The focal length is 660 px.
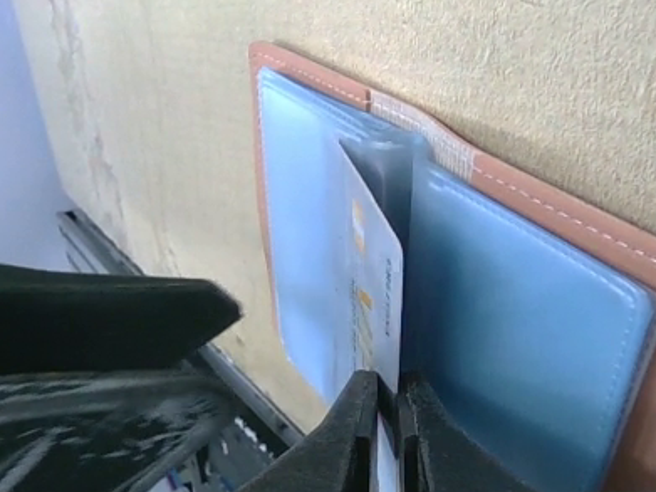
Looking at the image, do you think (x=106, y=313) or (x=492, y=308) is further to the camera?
(x=106, y=313)

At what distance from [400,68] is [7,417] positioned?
106 millimetres

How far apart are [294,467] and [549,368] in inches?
1.92

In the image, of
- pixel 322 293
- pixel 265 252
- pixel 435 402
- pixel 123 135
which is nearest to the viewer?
pixel 435 402

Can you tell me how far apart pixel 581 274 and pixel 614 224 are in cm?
1.2

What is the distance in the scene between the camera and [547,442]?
11.4 cm

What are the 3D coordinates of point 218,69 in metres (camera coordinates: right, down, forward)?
(-0.037, -0.060, 0.240)

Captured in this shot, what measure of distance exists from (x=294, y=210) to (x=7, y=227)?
22.52 inches

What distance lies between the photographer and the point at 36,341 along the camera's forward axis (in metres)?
0.160

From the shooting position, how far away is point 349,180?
14.6 centimetres

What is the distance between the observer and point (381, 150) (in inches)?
5.36

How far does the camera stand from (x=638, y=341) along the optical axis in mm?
93

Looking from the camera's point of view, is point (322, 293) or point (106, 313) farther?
point (322, 293)

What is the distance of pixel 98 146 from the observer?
46.2cm

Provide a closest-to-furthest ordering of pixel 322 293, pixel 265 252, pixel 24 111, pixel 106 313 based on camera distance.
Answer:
pixel 106 313
pixel 322 293
pixel 265 252
pixel 24 111

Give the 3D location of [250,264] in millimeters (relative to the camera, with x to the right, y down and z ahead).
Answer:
(-30, 8, 264)

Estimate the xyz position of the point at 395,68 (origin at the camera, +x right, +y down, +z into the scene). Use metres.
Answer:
(0.015, -0.039, 0.150)

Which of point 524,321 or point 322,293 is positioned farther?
point 322,293

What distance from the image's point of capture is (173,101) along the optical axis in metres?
0.294

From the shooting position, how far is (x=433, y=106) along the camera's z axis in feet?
0.462

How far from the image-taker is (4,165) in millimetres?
658

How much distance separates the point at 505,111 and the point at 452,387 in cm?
5.7

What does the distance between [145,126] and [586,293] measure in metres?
0.287
